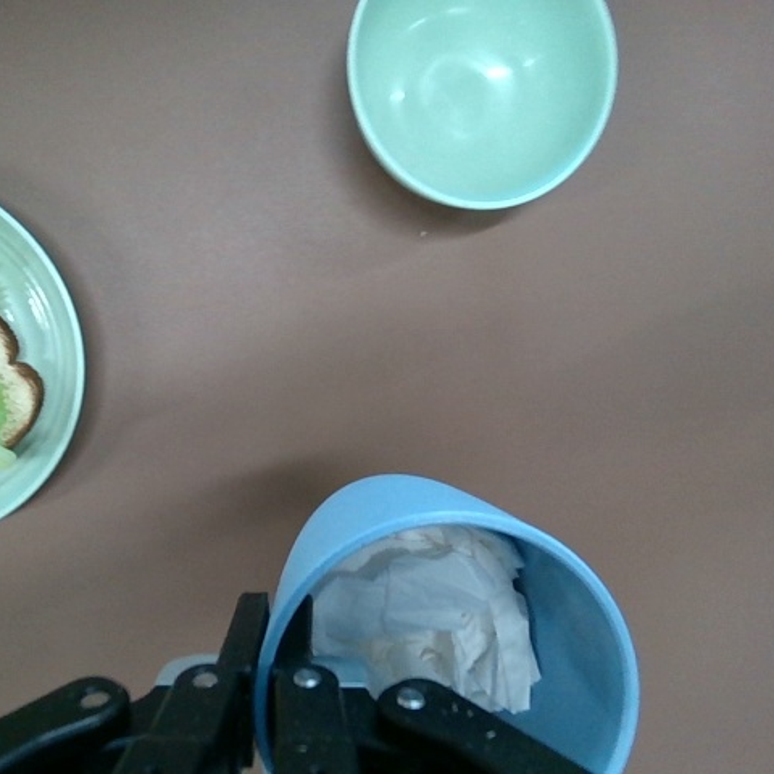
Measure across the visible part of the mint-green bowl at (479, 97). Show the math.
Physical span ≈ 13.1 cm
Opposite edges: (352, 104), (611, 104)
Span in the image = 611 − 352 = 259 px
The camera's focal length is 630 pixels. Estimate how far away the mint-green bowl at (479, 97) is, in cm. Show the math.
Distance from the camera = focal length × physical span ÷ span in the image = 630 × 13.1 ÷ 259 = 31.9 cm
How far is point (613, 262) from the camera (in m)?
0.38
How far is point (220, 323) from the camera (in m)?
0.36
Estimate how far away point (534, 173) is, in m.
0.33
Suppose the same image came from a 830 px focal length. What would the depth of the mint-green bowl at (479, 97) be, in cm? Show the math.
Distance from the camera = focal length × physical span ÷ span in the image = 830 × 13.1 ÷ 259 = 42.0 cm
